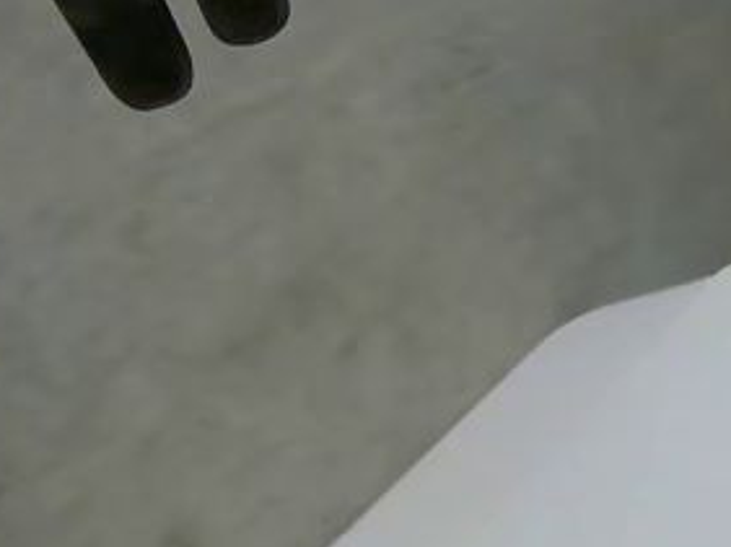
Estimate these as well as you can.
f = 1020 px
Query: Depth estimate for the spot at pixel column 543, row 79, please. I need it in cm. Roughly is fine. Leave out the unit.
Result: 104
Query: need distance the spot at pixel column 543, row 79 to the spot at pixel column 501, row 335
I need it in cm. Roughly is fine. Leave out the unit.
Result: 29
Query: How far are the spot at pixel column 234, row 273 and the spot at pixel column 247, row 107 from each other? I need it in cm. Roughly is fine. Leave out the unit.
Result: 13
Query: Estimate the camera's range to the spot at pixel column 234, row 273. I need it in cm. Roughly is fine. Leave out the unit.
Result: 76
